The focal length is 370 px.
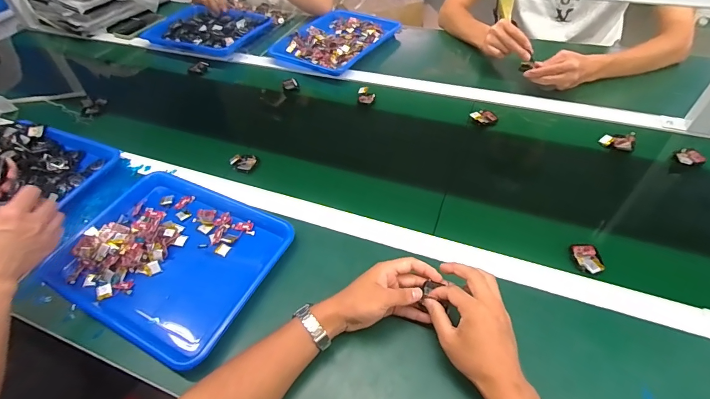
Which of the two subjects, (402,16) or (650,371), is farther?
(402,16)

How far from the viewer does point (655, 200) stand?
807mm

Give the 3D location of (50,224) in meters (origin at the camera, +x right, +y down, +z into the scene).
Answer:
(-0.415, 0.035, 0.504)

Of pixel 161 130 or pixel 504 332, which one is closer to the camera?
pixel 504 332

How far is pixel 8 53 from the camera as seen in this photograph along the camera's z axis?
1.253 metres

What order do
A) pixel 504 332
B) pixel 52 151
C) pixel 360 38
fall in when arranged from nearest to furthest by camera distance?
1. pixel 504 332
2. pixel 52 151
3. pixel 360 38

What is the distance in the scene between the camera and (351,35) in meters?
1.021

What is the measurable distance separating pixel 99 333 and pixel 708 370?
0.777m

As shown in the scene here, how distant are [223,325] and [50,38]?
132.0cm

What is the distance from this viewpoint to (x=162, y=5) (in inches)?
48.38

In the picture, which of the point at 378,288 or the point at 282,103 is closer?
the point at 378,288

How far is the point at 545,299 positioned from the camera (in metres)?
0.505

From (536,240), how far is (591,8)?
722 millimetres

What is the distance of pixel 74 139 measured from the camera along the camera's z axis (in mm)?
770

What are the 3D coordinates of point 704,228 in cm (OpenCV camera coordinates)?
(68.7, 5.6, 72.5)

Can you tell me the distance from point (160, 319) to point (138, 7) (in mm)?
1098

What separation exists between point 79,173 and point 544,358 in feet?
2.750

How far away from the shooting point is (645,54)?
787mm

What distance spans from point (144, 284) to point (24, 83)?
4.053ft

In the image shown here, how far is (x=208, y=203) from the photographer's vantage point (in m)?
0.662

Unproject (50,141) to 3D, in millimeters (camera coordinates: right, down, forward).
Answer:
(-629, -120, 762)

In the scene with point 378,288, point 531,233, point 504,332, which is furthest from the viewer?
point 531,233

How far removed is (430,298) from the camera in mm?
458
